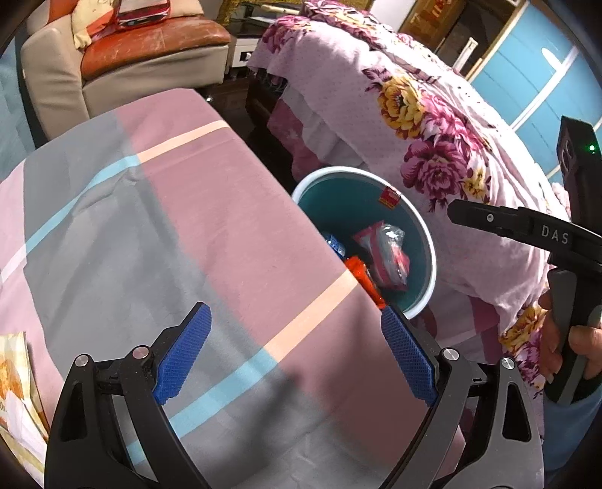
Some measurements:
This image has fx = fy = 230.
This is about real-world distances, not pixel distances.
Measured point to point, the point at <452, 312> and the point at <229, 69> are 152.0 centimeters apart.
The camera sees the point at <103, 276> at a depth of 12.9 centimeters.
Ranking the point at <409, 398> and the point at <386, 251> by depth, the farther comes out as the point at <386, 251>.
The point at <452, 312> sits deeper in the scene than the point at <270, 247>, by 20.9 centimeters.
The point at <287, 211> appears at a camera distance of 20.0 centimeters.
The distance between the lens and the point at <229, 69> is 103.6 centimeters.
From the point at <287, 211> to the point at <103, 276> it is 16.4 centimeters.
